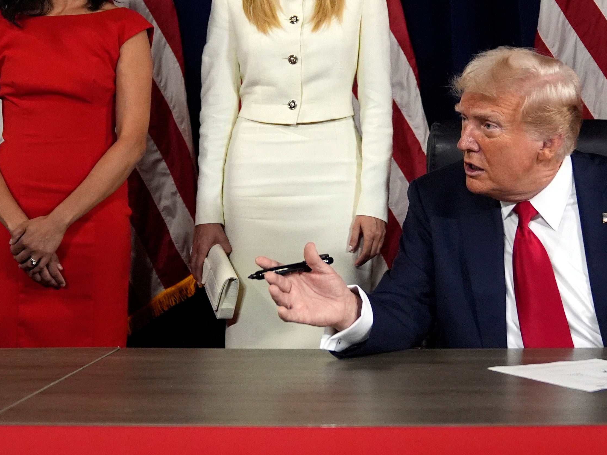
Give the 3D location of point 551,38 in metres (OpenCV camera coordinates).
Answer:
(0.77, -0.59, 3.61)

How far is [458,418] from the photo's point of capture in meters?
1.27

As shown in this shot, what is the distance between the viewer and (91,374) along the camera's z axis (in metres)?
1.65

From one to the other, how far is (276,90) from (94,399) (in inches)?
67.3

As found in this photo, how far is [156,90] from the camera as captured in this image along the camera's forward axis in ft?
12.1

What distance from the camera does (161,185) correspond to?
3692 mm

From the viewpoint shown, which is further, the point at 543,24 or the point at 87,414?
the point at 543,24

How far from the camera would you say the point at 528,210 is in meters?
2.06

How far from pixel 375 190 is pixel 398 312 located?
105 centimetres

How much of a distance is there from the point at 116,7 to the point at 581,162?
1590 millimetres

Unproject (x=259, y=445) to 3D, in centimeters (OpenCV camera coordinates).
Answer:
(-4, 22, 122)

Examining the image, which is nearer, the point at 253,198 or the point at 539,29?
the point at 253,198

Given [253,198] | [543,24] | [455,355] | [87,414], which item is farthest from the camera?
[543,24]

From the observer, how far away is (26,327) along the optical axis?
314 centimetres

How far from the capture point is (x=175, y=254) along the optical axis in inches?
145

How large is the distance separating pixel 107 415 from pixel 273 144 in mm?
1765

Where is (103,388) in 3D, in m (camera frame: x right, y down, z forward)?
(-0.25, 0.20, 1.52)

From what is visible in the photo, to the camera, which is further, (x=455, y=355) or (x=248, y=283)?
(x=248, y=283)

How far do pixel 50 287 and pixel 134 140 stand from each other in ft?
1.44

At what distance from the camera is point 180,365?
5.60ft

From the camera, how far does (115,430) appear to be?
124 centimetres

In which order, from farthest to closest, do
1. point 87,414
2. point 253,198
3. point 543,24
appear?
point 543,24, point 253,198, point 87,414

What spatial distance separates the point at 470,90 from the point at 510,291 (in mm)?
363
